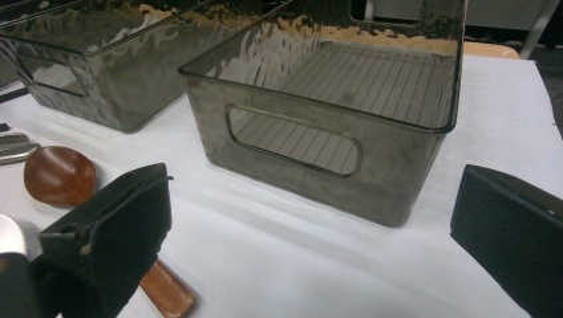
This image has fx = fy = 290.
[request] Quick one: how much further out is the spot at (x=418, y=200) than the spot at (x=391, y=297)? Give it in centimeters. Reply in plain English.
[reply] Roughly 4.3 centimetres.
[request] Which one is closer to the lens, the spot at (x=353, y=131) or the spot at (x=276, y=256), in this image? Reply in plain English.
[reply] Should be the spot at (x=353, y=131).
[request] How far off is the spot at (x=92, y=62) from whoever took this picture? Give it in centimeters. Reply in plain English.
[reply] Depth: 21.4 centimetres.
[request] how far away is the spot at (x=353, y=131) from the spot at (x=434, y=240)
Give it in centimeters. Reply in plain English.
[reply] My estimate is 8.4 centimetres.
